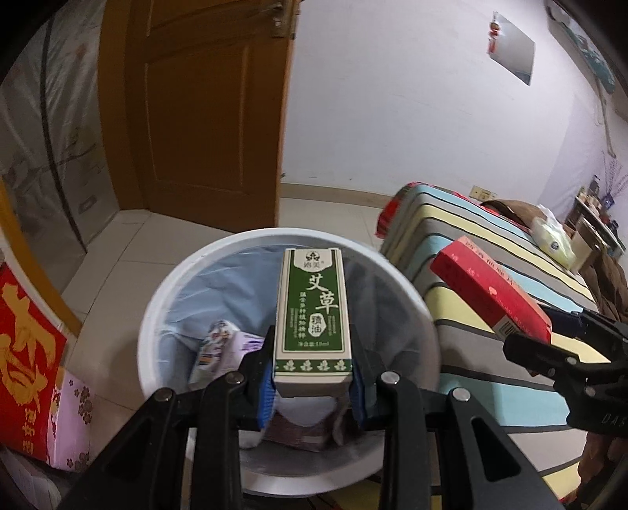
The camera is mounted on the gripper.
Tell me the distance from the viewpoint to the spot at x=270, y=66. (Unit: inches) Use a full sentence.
The spot at x=270, y=66 appears at a camera distance of 21 in.
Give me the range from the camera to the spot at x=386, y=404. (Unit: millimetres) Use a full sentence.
Looking through the camera, the spot at x=386, y=404 is about 69 mm away.
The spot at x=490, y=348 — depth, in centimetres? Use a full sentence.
Looking through the camera, the spot at x=490, y=348 is about 18 cm away.
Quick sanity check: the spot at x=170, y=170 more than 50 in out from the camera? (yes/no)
no
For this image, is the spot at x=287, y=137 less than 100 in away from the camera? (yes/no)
yes
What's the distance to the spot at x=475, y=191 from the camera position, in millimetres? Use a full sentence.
The distance from the camera to the spot at x=475, y=191 is 1263 mm.
